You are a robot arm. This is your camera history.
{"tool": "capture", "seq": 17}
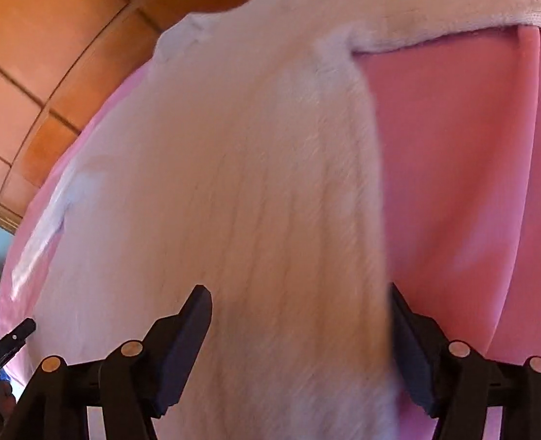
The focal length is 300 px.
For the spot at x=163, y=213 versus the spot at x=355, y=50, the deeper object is the spot at x=163, y=213.
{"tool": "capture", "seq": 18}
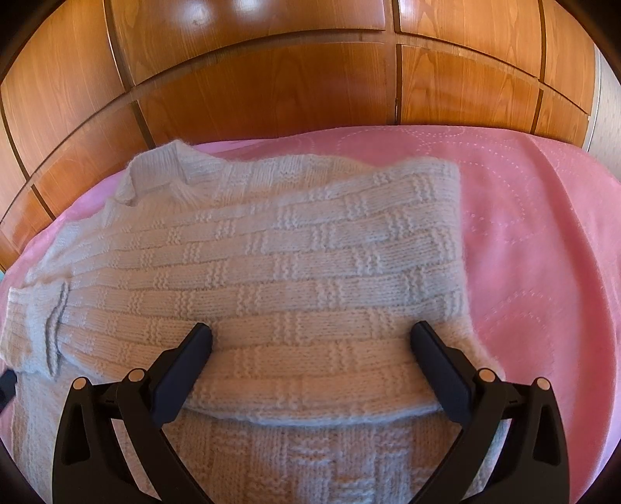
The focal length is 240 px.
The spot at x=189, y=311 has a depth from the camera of 12.5 cm.
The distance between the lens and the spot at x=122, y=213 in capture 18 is 17.6 cm.
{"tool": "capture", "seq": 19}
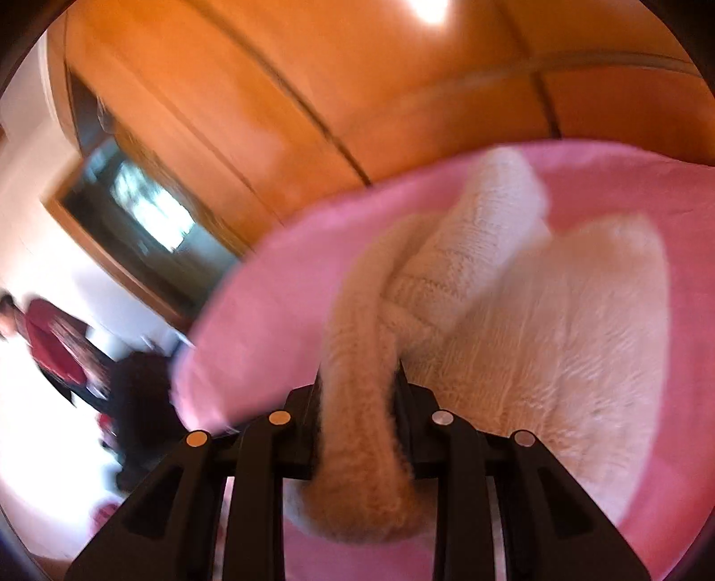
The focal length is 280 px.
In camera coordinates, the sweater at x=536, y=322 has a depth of 18.5 cm.
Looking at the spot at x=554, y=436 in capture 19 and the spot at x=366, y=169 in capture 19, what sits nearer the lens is the spot at x=554, y=436 in capture 19.
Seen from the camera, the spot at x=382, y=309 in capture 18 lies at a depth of 11.7 cm.
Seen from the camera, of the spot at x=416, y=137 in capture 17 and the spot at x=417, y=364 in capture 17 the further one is the spot at x=416, y=137 in capture 17.
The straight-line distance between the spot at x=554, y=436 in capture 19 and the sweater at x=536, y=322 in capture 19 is 9.2 cm.
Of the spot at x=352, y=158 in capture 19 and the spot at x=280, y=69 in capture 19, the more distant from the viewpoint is the spot at x=352, y=158 in capture 19.
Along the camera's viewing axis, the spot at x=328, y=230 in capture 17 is 13.0 cm out.
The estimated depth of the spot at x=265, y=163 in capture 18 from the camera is 20.2 cm.
